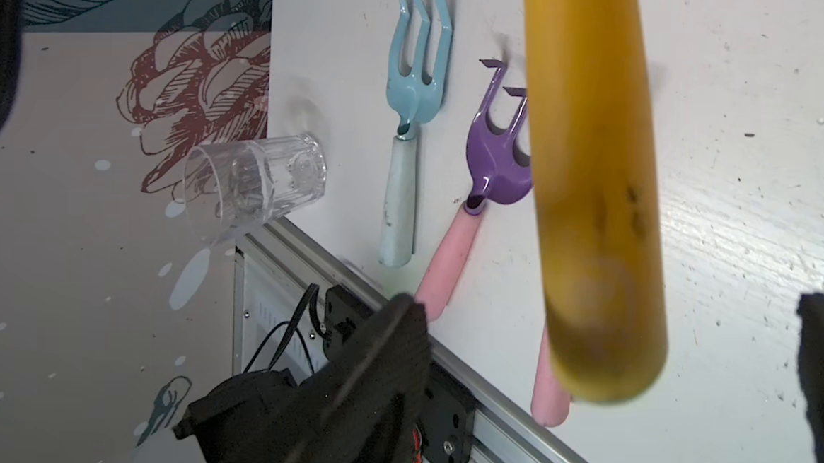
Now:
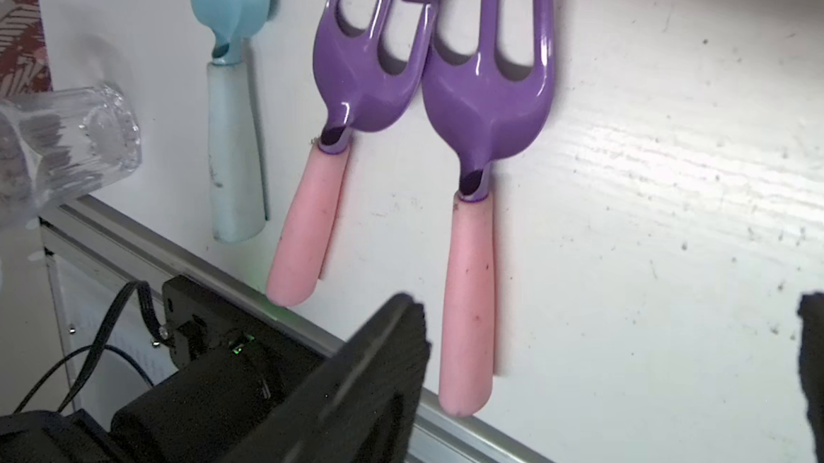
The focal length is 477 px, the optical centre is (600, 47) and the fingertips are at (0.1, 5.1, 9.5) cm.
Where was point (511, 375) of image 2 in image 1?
[583, 403]
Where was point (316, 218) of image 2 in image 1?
[455, 259]
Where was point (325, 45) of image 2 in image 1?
[475, 137]
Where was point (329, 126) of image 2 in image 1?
[473, 194]
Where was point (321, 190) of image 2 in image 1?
[461, 239]
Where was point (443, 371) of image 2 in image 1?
[536, 390]
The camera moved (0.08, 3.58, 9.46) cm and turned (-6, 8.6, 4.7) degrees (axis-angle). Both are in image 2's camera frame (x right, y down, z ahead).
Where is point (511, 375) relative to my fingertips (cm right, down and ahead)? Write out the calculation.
Match in image 1: (583, 403)
Lens distortion: small, but non-square pixels can throw off triangulation
Estimated depth ≈ 23.6 cm
Right of the camera ≈ -4.4 cm
Down from the camera ≈ 15.2 cm
Offset = (right, down, depth) - fingertips = (-4.4, 15.2, 23.6) - (0.1, 5.1, 9.5) = (-4.5, 10.1, 14.1) cm
If I closed now, would that point be between the fingertips? no
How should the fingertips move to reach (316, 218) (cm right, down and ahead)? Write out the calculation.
Match in image 1: (455, 259)
Lens distortion: small
With the camera's turn undone = (455, 259) rotated by (6, -8.6, -4.7) degrees = (397, 225)
Parallax in x = 397 - 316 = 81 px
Pixels from centre = 397 - 600 = -203 px
Depth = (focal length · move right - pixels from centre · move ahead) / parallax = (477 · 0.08 - (-203) · 9.46) / 81 = (38.16 - (-1920.38)) / 81 = 1958.54 / 81 = 24.2 cm
Right of the camera ≈ -14.4 cm
Down from the camera ≈ 8.1 cm
Offset = (right, down, depth) - fingertips = (-14.4, 8.1, 24.2) - (0.1, 5.1, 9.5) = (-14.5, 3.0, 14.7) cm
If I closed now, would that point be between the fingertips? no
